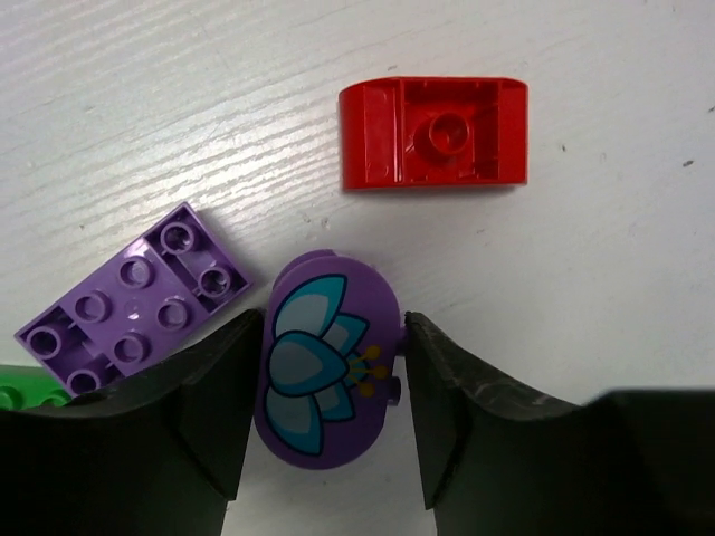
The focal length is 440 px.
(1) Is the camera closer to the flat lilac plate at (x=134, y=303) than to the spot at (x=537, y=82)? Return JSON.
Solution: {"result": true}
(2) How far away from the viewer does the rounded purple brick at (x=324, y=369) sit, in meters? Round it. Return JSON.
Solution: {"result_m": 0.12}
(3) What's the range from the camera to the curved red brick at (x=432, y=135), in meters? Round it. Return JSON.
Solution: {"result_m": 0.13}
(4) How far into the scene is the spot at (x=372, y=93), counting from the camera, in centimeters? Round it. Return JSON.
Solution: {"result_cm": 13}
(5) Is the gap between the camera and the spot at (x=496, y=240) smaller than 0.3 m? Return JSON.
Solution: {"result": true}
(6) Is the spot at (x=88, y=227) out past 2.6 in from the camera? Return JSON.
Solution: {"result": true}
